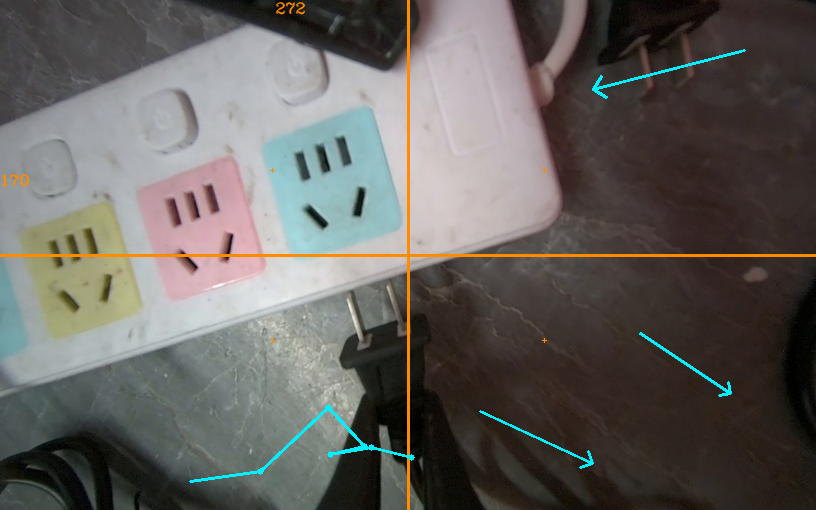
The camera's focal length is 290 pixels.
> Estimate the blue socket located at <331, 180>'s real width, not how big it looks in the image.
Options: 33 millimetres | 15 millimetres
33 millimetres
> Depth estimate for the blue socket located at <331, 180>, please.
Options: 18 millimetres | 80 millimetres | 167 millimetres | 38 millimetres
80 millimetres
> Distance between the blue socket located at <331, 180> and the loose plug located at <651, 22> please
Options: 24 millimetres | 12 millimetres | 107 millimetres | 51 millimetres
107 millimetres
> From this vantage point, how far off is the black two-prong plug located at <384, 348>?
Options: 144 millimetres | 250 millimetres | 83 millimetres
83 millimetres
